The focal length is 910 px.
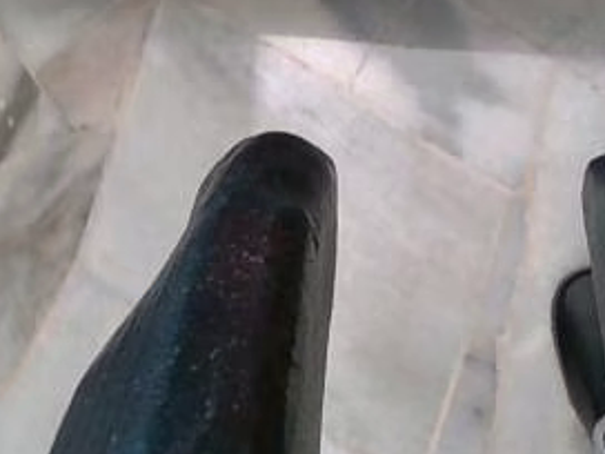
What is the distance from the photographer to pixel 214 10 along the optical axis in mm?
727

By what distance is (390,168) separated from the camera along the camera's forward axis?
0.690m

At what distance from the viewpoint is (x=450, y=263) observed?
2.225ft

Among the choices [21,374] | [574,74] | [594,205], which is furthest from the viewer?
[21,374]

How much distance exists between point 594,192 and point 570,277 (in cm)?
58.1

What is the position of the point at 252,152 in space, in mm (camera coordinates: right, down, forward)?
(-5, -8, 93)

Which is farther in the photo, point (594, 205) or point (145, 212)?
point (145, 212)

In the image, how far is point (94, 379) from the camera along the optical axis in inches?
2.76

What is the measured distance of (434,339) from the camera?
0.683 meters

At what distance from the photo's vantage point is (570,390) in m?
0.645

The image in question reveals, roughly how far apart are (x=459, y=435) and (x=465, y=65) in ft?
0.903

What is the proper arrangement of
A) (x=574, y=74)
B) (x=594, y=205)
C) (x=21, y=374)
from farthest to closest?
1. (x=21, y=374)
2. (x=574, y=74)
3. (x=594, y=205)

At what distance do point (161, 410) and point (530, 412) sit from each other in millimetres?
640

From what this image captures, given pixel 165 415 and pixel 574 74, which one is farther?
pixel 574 74

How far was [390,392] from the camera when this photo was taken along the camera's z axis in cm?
69.3

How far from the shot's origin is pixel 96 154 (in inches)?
29.99

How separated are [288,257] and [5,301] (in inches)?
29.83

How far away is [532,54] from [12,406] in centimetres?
51.0

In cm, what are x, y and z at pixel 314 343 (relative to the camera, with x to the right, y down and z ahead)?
(0.1, 1.0, 7.8)

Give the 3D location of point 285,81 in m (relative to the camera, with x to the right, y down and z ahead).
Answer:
(-0.012, -0.116, 0.712)

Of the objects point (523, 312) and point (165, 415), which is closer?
point (165, 415)

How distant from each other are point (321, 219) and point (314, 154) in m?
0.013

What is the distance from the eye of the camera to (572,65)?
0.650 meters
